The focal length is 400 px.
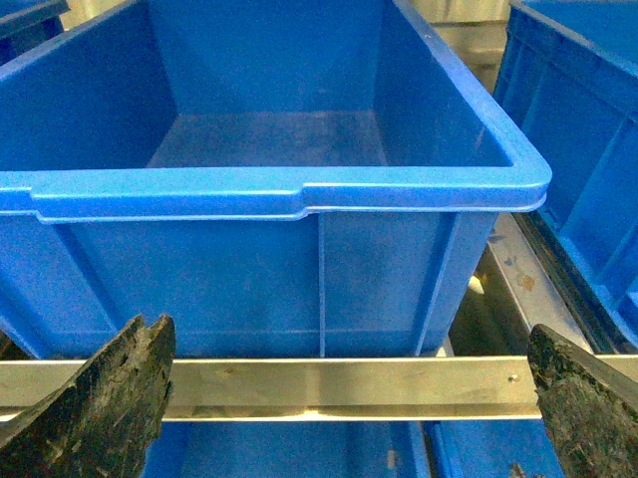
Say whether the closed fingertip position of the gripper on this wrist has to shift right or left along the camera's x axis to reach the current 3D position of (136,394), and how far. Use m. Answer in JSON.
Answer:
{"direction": "left", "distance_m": 0.045}

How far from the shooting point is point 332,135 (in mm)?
563

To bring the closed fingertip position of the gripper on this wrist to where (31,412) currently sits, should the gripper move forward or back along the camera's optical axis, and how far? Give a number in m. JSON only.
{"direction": "back", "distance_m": 0.033}

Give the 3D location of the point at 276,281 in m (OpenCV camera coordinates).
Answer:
(-0.024, 0.022, 0.226)

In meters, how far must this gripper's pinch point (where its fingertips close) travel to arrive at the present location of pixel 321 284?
0.122

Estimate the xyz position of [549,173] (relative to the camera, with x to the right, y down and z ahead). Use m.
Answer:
(0.102, -0.031, 0.174)

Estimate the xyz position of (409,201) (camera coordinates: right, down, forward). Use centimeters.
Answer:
(3.9, -1.8, 17.5)

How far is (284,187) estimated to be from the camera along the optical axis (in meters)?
0.169

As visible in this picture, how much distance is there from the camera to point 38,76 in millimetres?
306

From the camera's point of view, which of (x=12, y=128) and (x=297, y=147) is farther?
(x=297, y=147)

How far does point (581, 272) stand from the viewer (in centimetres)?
34.7

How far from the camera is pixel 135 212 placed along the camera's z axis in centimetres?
17.5

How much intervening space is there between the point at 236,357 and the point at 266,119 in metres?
0.420

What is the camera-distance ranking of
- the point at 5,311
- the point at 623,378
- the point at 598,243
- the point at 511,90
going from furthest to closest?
the point at 511,90
the point at 598,243
the point at 5,311
the point at 623,378

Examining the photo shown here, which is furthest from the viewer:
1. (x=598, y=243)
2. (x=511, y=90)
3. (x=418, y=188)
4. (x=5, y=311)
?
(x=511, y=90)

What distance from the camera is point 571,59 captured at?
1.267ft

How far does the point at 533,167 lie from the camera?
0.180 meters

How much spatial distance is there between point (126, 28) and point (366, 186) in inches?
17.78

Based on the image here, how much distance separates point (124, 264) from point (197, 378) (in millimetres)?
100

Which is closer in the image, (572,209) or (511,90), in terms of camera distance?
(572,209)

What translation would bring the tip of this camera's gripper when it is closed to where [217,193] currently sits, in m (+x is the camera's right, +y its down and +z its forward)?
(-0.051, -0.043, 0.067)

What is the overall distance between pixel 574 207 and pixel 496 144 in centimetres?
22.4

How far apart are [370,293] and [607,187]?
0.808 ft

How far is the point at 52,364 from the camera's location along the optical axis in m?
0.258

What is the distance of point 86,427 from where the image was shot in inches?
2.68

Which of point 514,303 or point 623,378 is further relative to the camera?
point 514,303

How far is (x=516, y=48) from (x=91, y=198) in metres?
0.557
